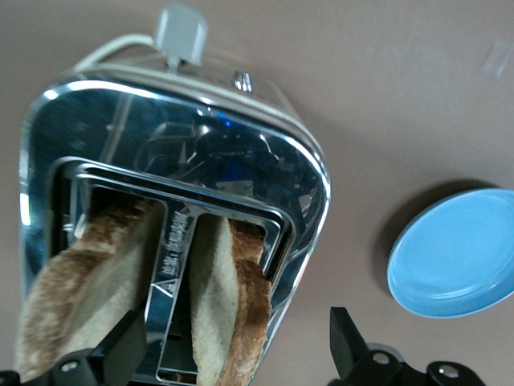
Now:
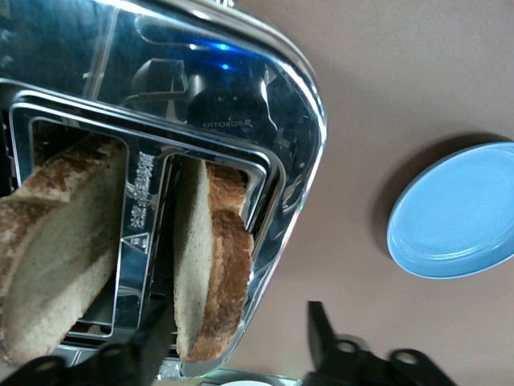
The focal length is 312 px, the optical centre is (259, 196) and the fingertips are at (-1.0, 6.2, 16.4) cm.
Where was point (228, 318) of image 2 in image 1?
[250, 355]
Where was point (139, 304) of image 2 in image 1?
[162, 344]
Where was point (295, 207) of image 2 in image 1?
[304, 254]
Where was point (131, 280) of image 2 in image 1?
[157, 321]
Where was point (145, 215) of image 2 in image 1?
[176, 263]
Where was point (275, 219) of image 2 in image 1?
[287, 267]
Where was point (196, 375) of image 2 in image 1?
out of view
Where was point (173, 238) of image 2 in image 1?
[189, 281]
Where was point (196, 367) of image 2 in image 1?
out of view
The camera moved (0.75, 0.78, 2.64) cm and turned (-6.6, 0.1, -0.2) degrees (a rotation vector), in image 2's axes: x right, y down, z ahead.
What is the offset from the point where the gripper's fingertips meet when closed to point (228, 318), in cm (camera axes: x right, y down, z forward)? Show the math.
Match in image 1: (250, 355)
Lens distortion: small
With the camera's turn undone = (250, 355) rotated by (6.6, -0.1, 0.2) degrees = (249, 312)
Shift in x = 249 - 228 = 21 px
Pixels from centre = 249 - 259 = -10 px
Depth = (focal length * move right - pixels from centre * move ahead) / shift = (312 * 0.75 - (-10) * 2.64) / 21 = (234 - (-26.4)) / 21 = 260.4 / 21 = 12.4 cm
Right of the camera = (x - centre x) * depth / focal length = (228 - 259) * 12.4 / 312 = -1.2 cm
Down from the camera = (y - centre y) * depth / focal length = (318 - 196) * 12.4 / 312 = 4.8 cm
From the fingertips = (right, down, depth) - fingertips = (-1.2, 4.8, 12.4) - (-1.0, 6.2, 16.4) = (-0.2, -1.4, -4.0) cm
Is that point where the fingertips would close? maybe
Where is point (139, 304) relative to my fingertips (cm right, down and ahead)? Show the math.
Match in image 1: (162, 344)
Lens distortion: small
With the camera's turn undone = (162, 344) rotated by (6.6, -0.1, 0.2) degrees = (165, 302)
Shift in x = 165 - 139 = 26 px
Pixels from centre = 165 - 259 = -94 px
Depth = (focal length * move right - pixels from centre * move ahead) / shift = (312 * 0.75 - (-94) * 2.64) / 26 = (234 - (-248.16)) / 26 = 482.16 / 26 = 18.5 cm
Right of the camera = (x - centre x) * depth / focal length = (139 - 259) * 18.5 / 312 = -7.1 cm
Down from the camera = (y - centre y) * depth / focal length = (304 - 196) * 18.5 / 312 = 6.4 cm
From the fingertips = (right, down, depth) - fingertips = (-7.1, 6.4, 18.5) - (-1.0, 6.2, 16.4) = (-6.1, 0.2, 2.1) cm
Is that point where the fingertips would close? no
